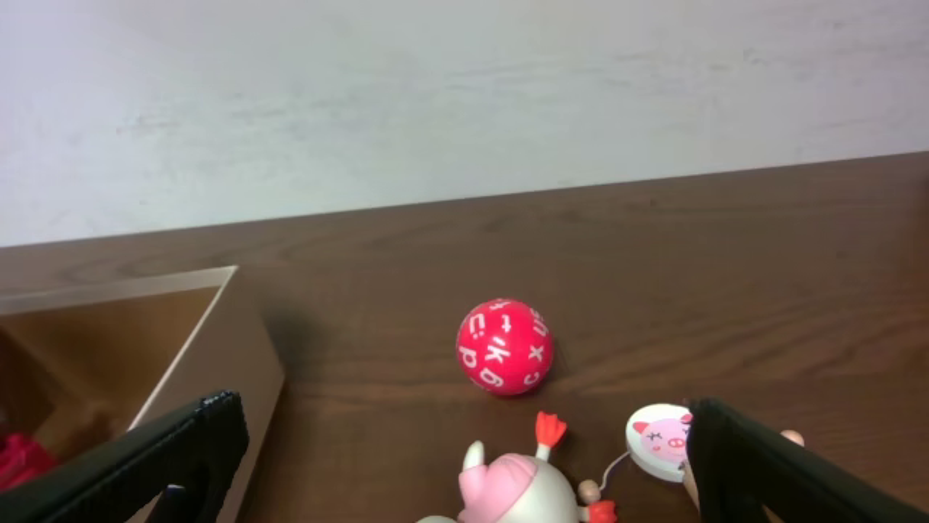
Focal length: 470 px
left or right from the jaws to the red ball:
right
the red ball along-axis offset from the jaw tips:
168 millimetres
